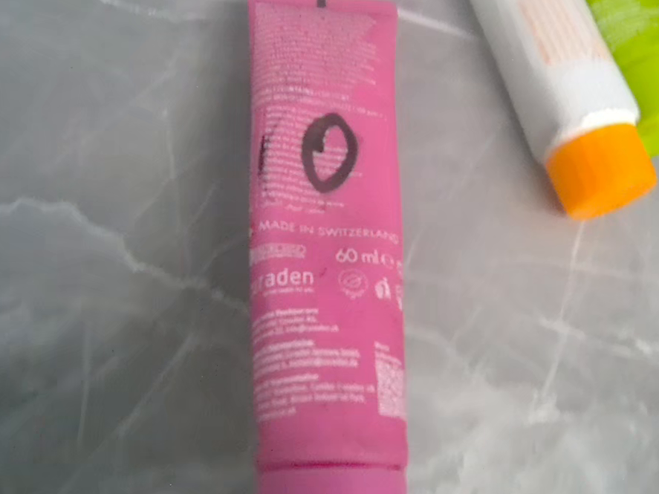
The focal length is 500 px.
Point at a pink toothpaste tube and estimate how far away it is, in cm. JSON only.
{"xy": [329, 273], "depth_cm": 10.0}
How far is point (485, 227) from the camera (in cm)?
16.4
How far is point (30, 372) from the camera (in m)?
0.128
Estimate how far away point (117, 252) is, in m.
0.141
